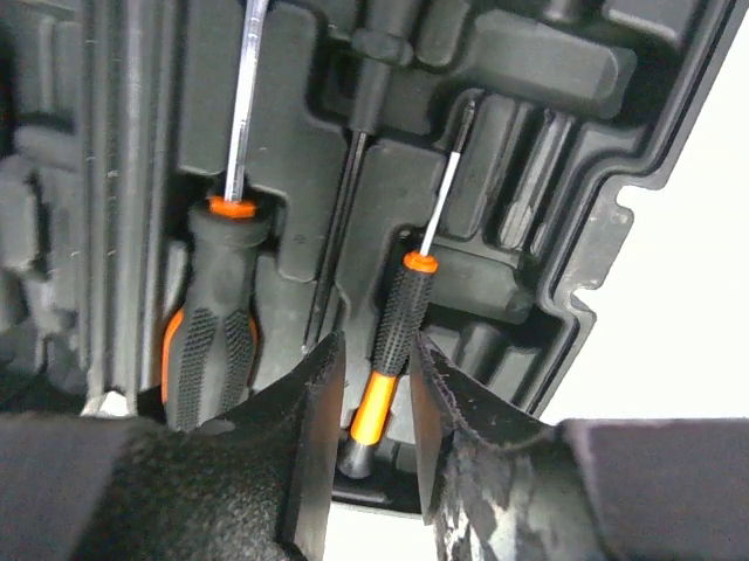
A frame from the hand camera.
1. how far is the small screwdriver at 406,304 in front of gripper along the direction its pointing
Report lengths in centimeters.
Moving straight along its axis, the tool tip reaches the level of the small screwdriver at 406,304 after 1.3 cm.
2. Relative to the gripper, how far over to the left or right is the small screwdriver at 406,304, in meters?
The side offset from the fingertips to the small screwdriver at 406,304 works out to 0.010 m to the right.
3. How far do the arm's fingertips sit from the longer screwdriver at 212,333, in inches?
The separation between the fingertips and the longer screwdriver at 212,333 measures 2.2 in.
